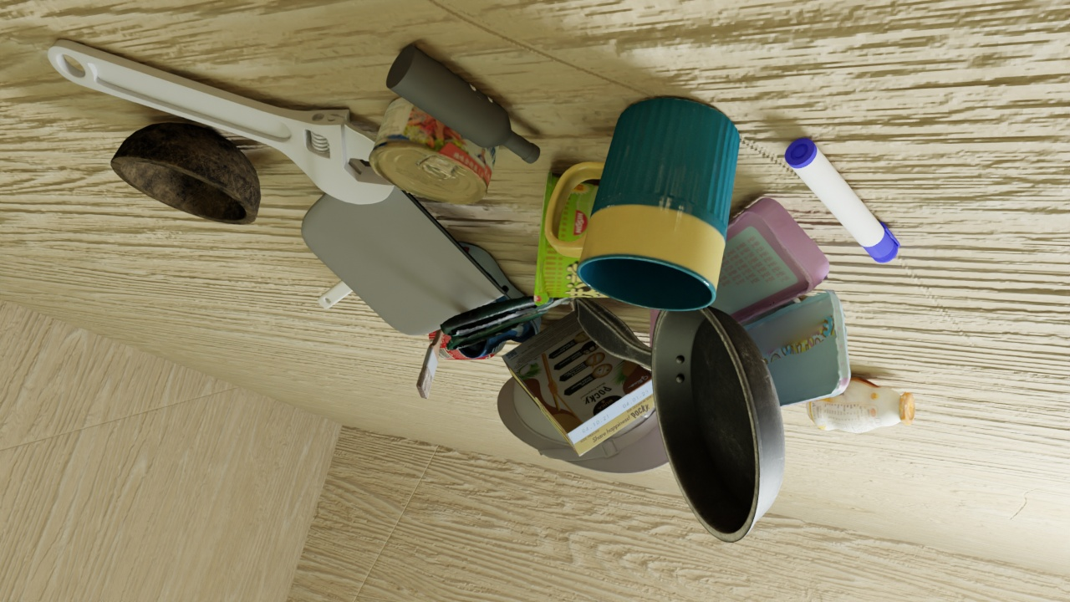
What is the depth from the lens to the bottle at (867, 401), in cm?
86.3
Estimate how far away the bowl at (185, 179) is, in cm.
66.8
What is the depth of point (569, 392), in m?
0.803
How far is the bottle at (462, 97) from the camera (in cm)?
49.4
